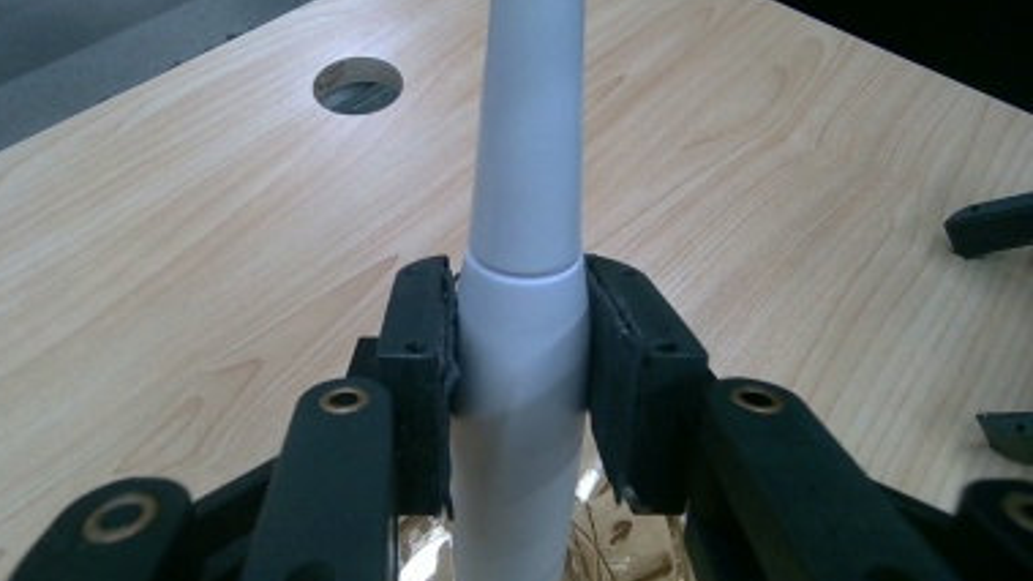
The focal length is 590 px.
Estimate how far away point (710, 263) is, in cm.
26.1
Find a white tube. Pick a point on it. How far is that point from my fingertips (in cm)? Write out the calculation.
Where the fingertips would meet: at (506, 312), depth ≈ 11.4 cm
White tube: at (516, 426), depth ≈ 9.3 cm
Forward = object depth - fingertip depth = 9.3 - 11.4 = -2.1 cm
Right of the fingertips ≈ 0.0 cm
Down from the fingertips ≈ 1.7 cm
Distance = sqrt(forward^2 + right^2 + down^2) = sqrt((-2.1)^2 + 0.0^2 + 1.7^2) = 2.7 cm
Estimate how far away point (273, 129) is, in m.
0.31
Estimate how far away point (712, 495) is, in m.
0.07
